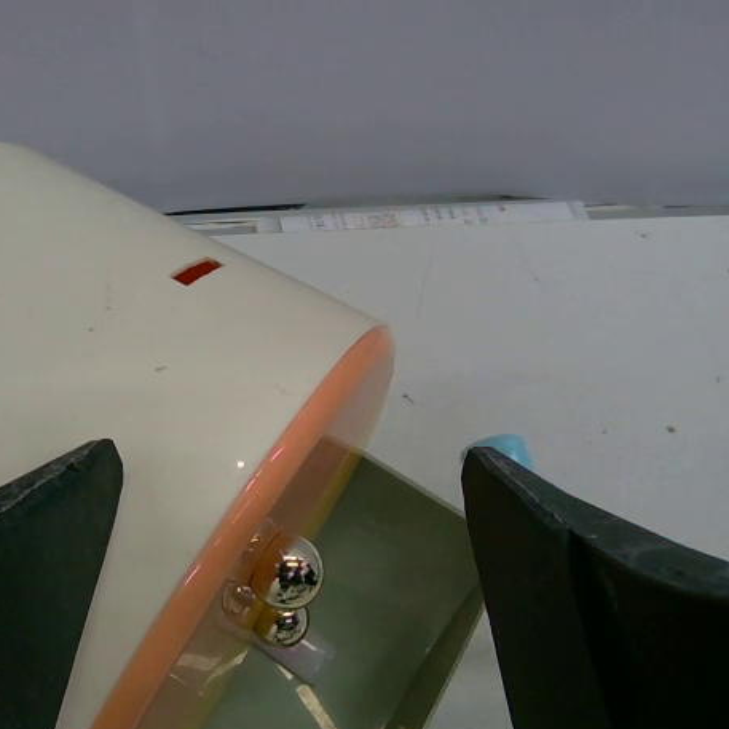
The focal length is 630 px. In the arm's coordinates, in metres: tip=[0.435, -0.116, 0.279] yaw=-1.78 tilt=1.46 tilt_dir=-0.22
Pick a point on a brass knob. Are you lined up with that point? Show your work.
Brass knob: at (283, 629)
Spot straight below the gripper: (286, 473)
Gap right in the image ~ 0.009 m
Gap up in the image ~ -0.014 m
Image right, in the arm's axes = (cos(yaw), sin(yaw)) = (cos(-1.78), sin(-1.78)) = (-0.208, -0.978)
Image up, in the arm's axes = (-sin(yaw), cos(yaw)) = (0.978, -0.208)
Move = gap right * image right + gap up * image up = 0.009 * (-0.208, -0.978) + (-0.014) * (0.978, -0.208) = (-0.016, -0.006) m
Goal = tip + move = (0.435, -0.116) + (-0.016, -0.006) = (0.419, -0.122) m
Length of the move = sqrt((-0.016)**2 + (-0.006)**2) = 0.017 m
Lined up (within 0.02 m)? 0.017 < 0.02, so yes
